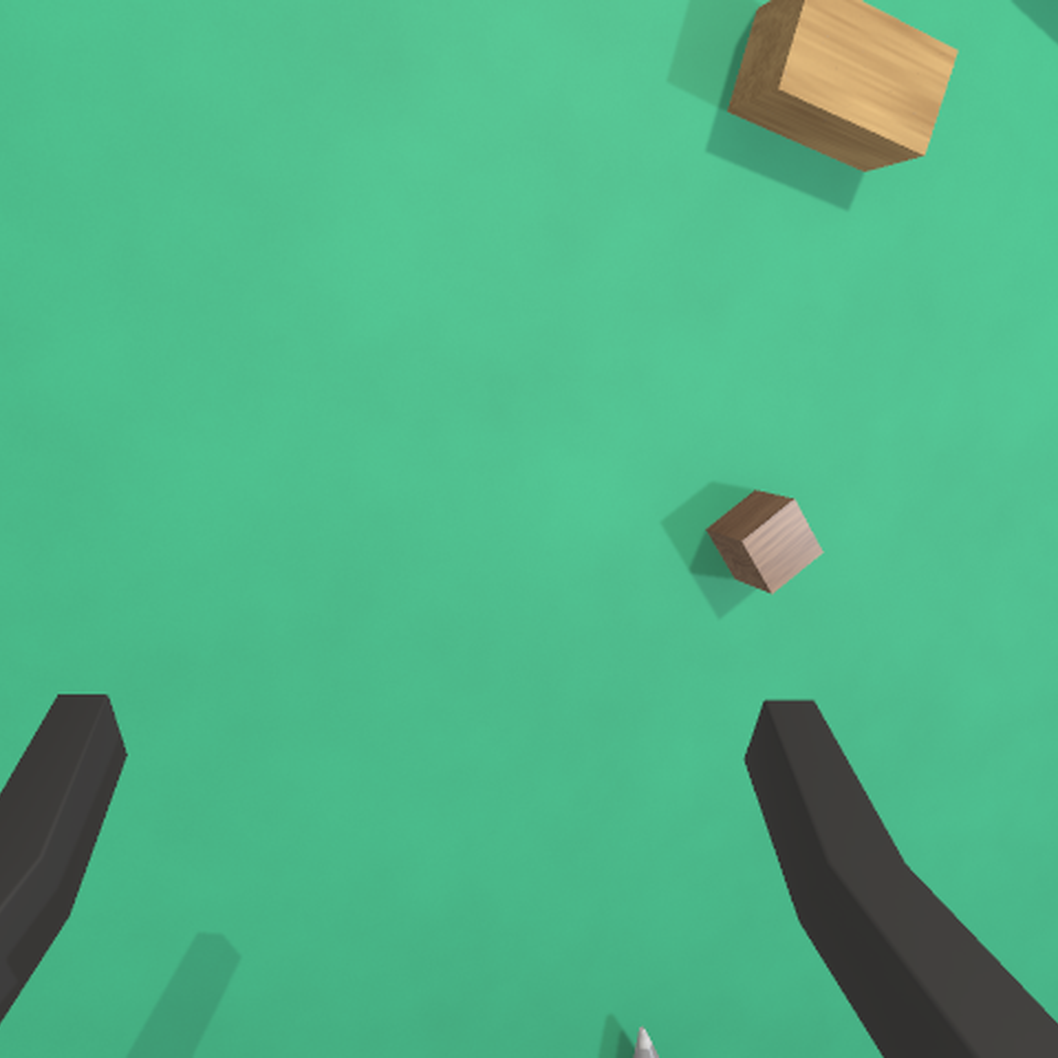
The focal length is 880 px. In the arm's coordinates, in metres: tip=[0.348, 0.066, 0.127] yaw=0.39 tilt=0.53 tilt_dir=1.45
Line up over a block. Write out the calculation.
Block: at (765, 541)
Where the gripper would land: (305, 539)
Error right in the picture ≈ 0.128 m
Error up in the picture ≈ -0.003 m
Picture right, in the arm's axes = (cos(yaw), sin(yaw)) = (cos(0.39), sin(0.39)) = (0.925, 0.380)
Picture up, in the arm's axes = (-sin(yaw), cos(yaw)) = (-0.380, 0.925)
Move = error right · picture right + error up · picture up = 0.128 · (0.925, 0.380) + (-0.003) · (-0.380, 0.925) = (0.120, 0.046) m
New position = tip + move = (0.348, 0.066) + (0.120, 0.046) = (0.468, 0.112) m
Distance to move = √(0.120² + 0.046²) = 0.129 m
Lined up already (within 0.02 m)? 0.129 ≥ 0.02, so no
